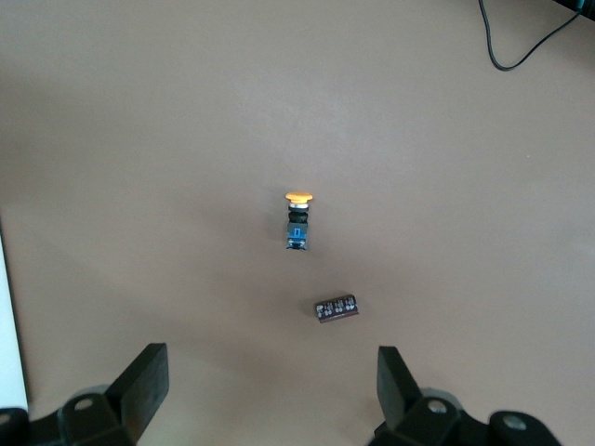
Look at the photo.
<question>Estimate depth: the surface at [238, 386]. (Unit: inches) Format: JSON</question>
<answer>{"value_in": 23.3}</answer>
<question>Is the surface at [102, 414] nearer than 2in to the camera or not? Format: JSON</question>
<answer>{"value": false}</answer>
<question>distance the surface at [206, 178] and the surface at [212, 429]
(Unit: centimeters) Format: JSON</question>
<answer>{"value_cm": 42.3}</answer>
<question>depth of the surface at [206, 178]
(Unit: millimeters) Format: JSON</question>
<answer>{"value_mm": 542}</answer>
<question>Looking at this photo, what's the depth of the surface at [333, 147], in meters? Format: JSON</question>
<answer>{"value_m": 0.530}</answer>
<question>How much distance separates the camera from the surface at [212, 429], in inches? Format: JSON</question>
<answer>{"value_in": 23.9}</answer>
